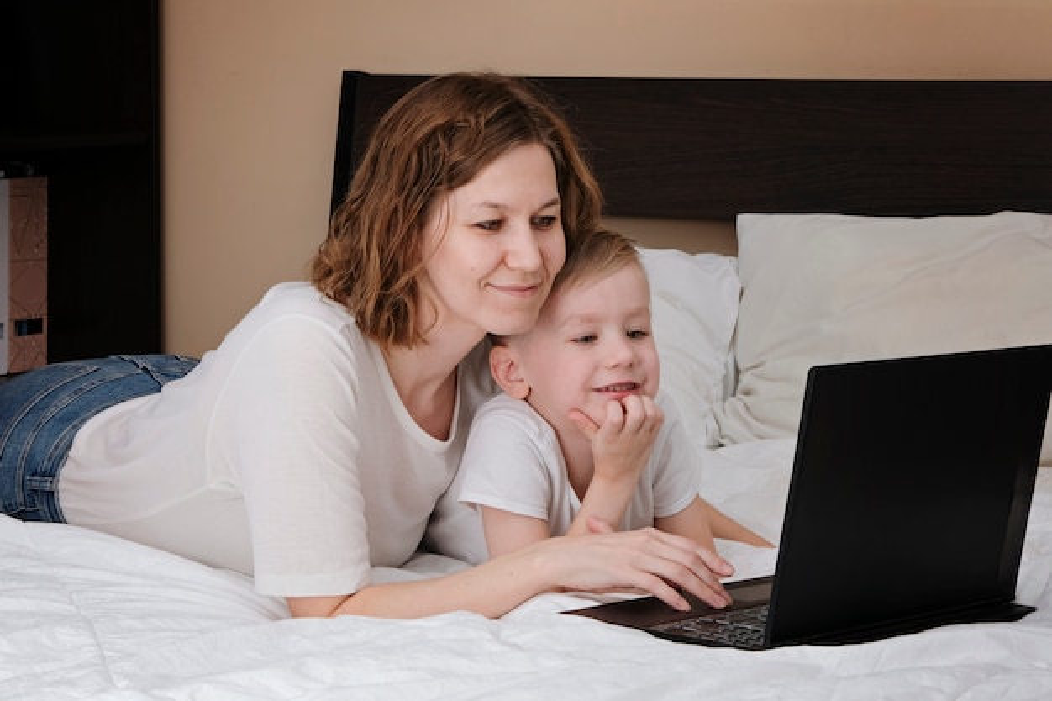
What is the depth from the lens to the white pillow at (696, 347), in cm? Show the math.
Edges: (676, 249), (710, 447)
Physical size parallel to the image plane ≈ 22.7 cm
Size in the image = √((710 - 676)² + (447 - 249)²) = 201 px
Focal length ≈ 2510 px
Depth = focal length · physical size / size in the image = 2510 · 22.7 / 201 = 283.5 cm
